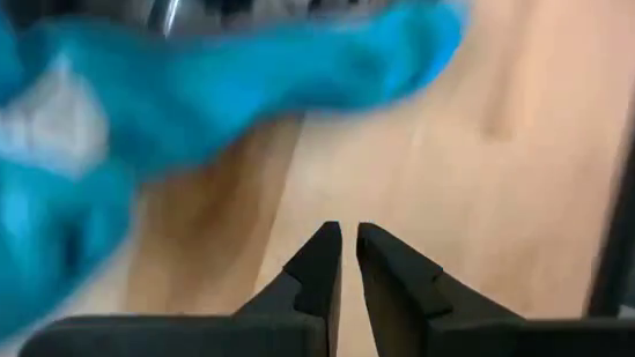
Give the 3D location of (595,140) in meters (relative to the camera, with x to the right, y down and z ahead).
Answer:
(0.145, -0.020, 0.193)

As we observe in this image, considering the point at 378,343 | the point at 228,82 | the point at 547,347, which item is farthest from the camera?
the point at 228,82

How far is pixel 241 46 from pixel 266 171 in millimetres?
49

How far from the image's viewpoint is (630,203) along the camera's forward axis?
201mm

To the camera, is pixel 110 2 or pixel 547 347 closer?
pixel 547 347

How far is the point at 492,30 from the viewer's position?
175 millimetres

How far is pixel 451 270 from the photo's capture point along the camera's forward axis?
0.17m

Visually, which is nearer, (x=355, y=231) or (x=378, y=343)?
(x=378, y=343)

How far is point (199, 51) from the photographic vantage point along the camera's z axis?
13.6 cm

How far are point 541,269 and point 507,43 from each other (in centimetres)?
11.3

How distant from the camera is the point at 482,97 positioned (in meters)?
0.17

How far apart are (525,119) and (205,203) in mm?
155

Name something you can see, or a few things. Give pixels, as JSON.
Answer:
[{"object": "cloth", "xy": [175, 88]}]

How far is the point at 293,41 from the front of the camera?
0.14 meters

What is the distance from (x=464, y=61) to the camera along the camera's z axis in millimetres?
172

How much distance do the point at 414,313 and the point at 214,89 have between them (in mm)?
103

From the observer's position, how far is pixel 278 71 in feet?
0.46

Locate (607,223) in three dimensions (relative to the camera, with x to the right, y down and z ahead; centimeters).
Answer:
(15.4, 2.4, 19.7)
